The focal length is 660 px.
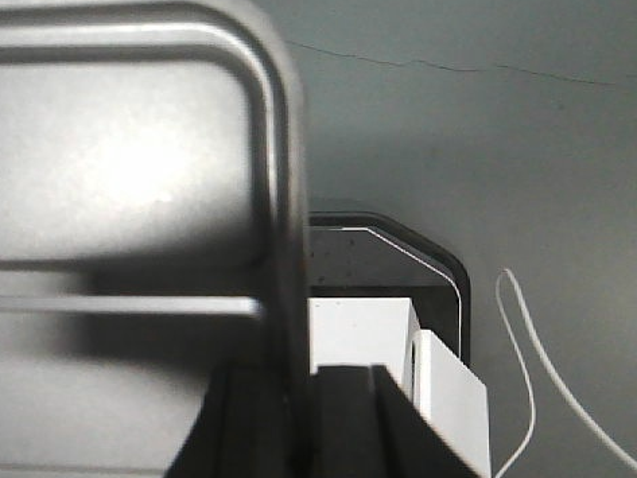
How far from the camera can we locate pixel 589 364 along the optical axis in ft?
3.257

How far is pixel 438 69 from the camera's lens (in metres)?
0.920

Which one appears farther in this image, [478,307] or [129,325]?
[478,307]

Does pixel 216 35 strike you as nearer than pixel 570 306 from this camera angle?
Yes

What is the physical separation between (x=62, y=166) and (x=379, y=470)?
8.3 cm

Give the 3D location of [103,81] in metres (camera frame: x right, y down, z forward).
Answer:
(-0.040, -0.030, 0.124)

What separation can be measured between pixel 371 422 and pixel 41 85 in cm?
8.7

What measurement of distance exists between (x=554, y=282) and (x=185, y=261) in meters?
0.888

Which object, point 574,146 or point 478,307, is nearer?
point 574,146

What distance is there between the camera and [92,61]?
122mm

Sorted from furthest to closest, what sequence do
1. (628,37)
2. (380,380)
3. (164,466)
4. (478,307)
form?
(478,307) > (628,37) > (164,466) > (380,380)

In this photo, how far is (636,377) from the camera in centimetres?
100.9

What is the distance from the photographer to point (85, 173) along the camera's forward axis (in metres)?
0.129

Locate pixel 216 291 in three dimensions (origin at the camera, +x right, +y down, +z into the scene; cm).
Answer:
(-2.0, 1.0, 13.2)

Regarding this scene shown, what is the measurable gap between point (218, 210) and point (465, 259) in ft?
3.966

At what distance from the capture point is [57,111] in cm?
12.6

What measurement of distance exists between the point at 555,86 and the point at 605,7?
11.7cm

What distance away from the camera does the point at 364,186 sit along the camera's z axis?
1089 mm

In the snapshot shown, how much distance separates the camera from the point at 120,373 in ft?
0.450

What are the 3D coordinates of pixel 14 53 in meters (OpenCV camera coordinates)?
(-0.057, -0.035, 0.122)

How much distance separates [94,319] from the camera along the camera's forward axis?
5.37 inches

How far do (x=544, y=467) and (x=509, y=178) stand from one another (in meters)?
0.743

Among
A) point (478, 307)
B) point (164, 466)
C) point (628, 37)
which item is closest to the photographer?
point (164, 466)
